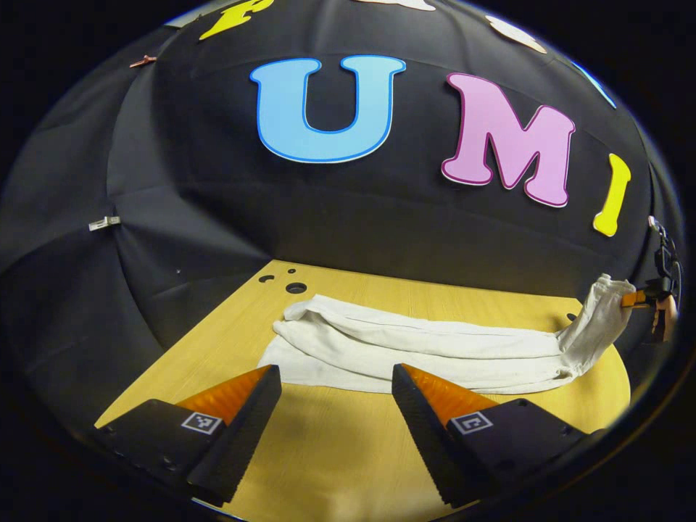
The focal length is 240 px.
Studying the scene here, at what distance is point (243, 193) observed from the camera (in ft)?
1.768

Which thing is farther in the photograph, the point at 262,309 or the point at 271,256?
the point at 271,256

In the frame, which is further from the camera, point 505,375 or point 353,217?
point 353,217

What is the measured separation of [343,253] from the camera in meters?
0.632

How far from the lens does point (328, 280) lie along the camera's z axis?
64.2 centimetres

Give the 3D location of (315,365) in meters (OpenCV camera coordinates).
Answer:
(-0.053, 0.201, 0.353)

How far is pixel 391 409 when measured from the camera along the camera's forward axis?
0.275 m

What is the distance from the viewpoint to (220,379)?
0.294m

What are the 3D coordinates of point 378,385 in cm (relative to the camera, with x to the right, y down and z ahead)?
(5.2, 22.5, 32.0)

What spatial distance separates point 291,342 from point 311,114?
0.517 meters

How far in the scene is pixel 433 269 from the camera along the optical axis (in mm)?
604

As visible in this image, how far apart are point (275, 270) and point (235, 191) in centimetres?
29.0

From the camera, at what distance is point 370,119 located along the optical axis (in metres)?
0.378

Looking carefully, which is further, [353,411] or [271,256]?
[271,256]

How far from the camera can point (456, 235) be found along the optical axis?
20.28 inches

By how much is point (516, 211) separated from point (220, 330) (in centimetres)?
72.3

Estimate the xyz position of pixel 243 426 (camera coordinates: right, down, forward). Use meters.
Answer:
(-0.044, 0.082, 0.068)

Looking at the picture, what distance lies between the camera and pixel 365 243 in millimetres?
595

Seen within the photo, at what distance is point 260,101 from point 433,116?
1.216 ft

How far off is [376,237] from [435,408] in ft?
1.672

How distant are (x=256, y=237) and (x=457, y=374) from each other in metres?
0.638
